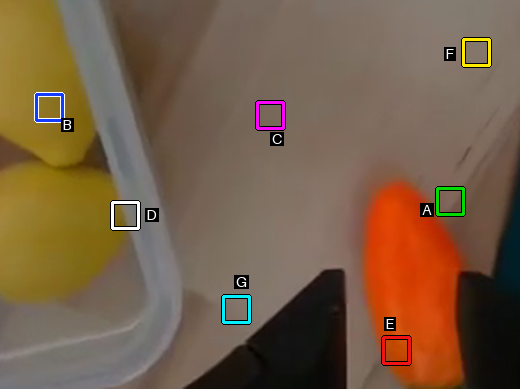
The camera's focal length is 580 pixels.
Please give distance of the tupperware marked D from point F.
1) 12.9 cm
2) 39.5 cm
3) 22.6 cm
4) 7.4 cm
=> 1
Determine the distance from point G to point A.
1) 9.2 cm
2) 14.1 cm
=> 1
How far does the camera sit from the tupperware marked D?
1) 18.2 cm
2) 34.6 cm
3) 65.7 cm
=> 1
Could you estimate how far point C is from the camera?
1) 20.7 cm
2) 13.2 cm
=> 1
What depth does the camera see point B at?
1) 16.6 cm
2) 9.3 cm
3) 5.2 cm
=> 1
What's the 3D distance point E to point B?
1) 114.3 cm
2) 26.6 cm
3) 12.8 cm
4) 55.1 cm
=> 3
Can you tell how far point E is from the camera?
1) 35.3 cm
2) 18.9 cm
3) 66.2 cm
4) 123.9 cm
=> 2
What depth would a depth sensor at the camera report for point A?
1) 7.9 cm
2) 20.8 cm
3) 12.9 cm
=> 2
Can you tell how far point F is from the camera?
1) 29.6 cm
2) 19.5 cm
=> 2
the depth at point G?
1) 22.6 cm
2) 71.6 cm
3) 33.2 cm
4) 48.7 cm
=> 1
